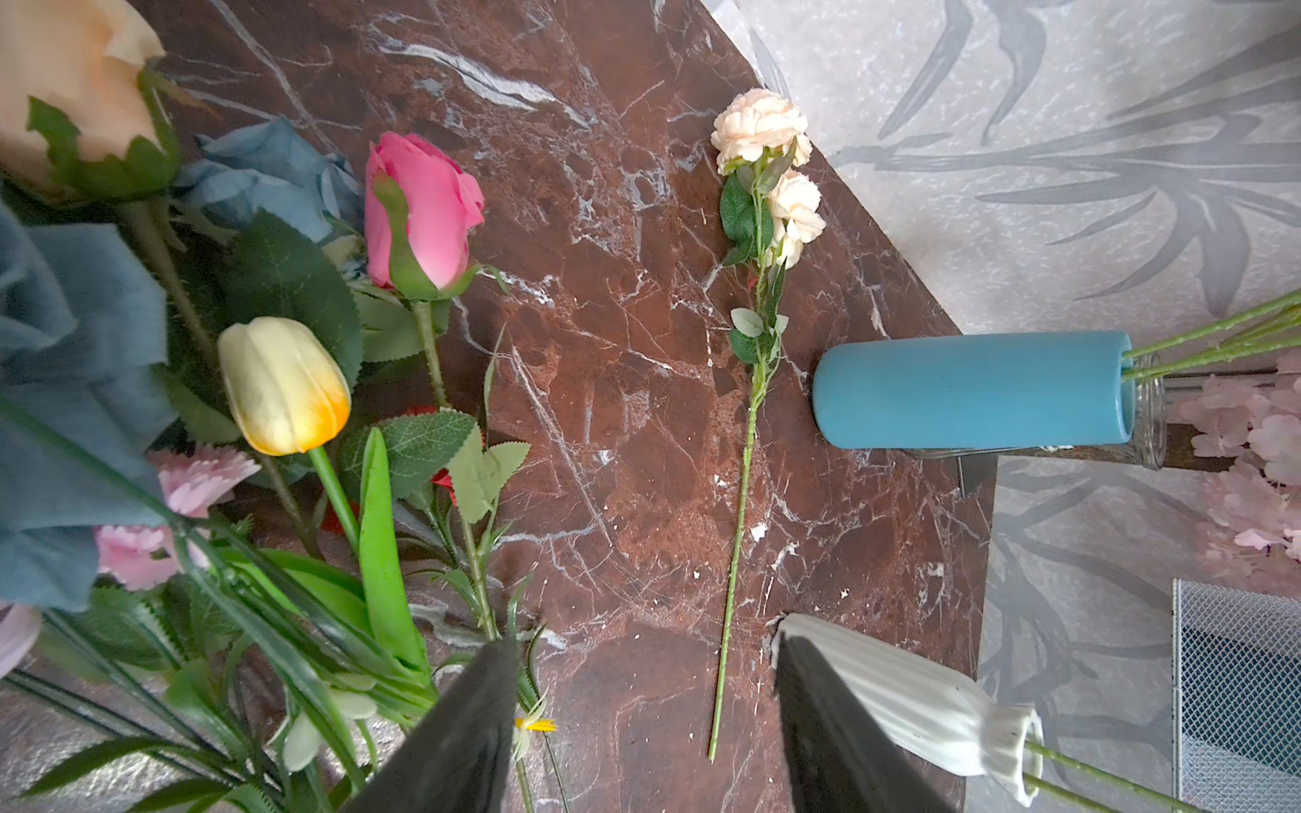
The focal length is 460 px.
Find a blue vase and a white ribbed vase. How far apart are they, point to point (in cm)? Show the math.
Blue vase: at (1000, 391), depth ~ 33.2 cm
White ribbed vase: at (923, 701), depth ~ 31.2 cm
Difference in the image plane ~ 21.2 cm
Depth difference = 33.2 - 31.2 = 2.0 cm
Straight-line distance = sqrt(difference in the image plane**2 + depth difference**2) = sqrt(21.2**2 + 2.0**2) = 21.3 cm
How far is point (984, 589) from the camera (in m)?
0.724
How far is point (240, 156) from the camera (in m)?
0.153
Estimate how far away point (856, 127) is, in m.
0.470
